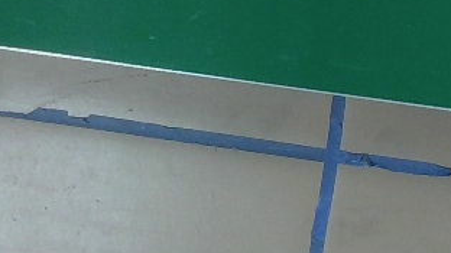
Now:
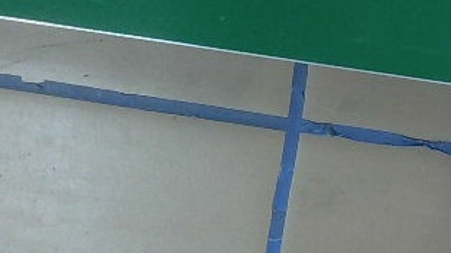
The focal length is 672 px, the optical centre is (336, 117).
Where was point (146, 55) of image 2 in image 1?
[189, 90]
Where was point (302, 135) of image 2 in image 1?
[340, 165]
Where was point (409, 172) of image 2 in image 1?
[445, 201]
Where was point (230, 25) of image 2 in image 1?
[277, 61]
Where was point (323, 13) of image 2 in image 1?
[366, 49]
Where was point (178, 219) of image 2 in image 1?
[219, 249]
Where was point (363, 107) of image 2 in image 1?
[399, 138]
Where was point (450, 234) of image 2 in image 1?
out of view
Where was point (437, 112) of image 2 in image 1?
out of view
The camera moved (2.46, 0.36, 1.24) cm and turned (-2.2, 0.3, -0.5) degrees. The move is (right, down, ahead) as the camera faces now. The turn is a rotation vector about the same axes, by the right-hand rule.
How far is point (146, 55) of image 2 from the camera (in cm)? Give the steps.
In image 1: (189, 90)
Lens distortion: small
Without the rotation = (189, 90) rotated by (2.2, -0.3, 0.5) degrees = (185, 63)
Shift in x = 185 − 146 = 39 px
Pixels from centre = 185 − 336 = -151 px
Depth = (focal length × move right − pixels from centre × move ahead) / shift = (672 × 2.46 − (-151) × 1.24) / 39 = (1653.12 − (-187.24)) / 39 = 1840.36 / 39 = 47.2 cm
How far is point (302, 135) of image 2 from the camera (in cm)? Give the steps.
In image 1: (340, 165)
Lens distortion: small
Without the rotation = (340, 165) rotated by (2.2, -0.3, 0.5) degrees = (336, 139)
Shift in x = 336 − 302 = 34 px
Pixels from centre = 336 − 336 = 0 px
Depth = (focal length × move right − pixels from centre × move ahead) / shift = (672 × 2.46 − 0 × 1.24) / 34 = (1653.12 − 0) / 34 = 1653.12 / 34 = 48.6 cm
